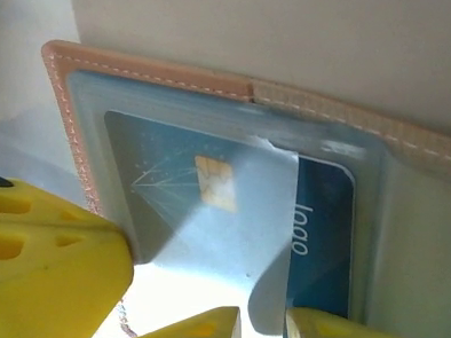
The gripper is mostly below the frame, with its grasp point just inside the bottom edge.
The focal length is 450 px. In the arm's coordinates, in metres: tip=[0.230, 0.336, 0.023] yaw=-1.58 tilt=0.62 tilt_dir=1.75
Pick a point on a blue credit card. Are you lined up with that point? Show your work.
Blue credit card: pixel (316, 236)
Where the gripper would land if it went straight down: (277, 317)
Gap right in the picture: about 0.009 m
Gap up in the picture: about 0.027 m
Picture right, in the arm's axes = (cos(yaw), sin(yaw)) = (cos(-1.58), sin(-1.58)) = (-0.009, -1.000)
Picture up, in the arm's axes = (-sin(yaw), cos(yaw)) = (1.000, -0.009)
Move = gap right * picture right + gap up * picture up = 0.009 * (-0.009, -1.000) + 0.027 * (1.000, -0.009) = (0.027, -0.009) m
New position = tip + move = (0.230, 0.336) + (0.027, -0.009) = (0.257, 0.327) m
Length of the move = sqrt(0.027^2 + (-0.009)^2) = 0.028 m
Lined up (within 0.02 m)? 0.028 >= 0.02, so no
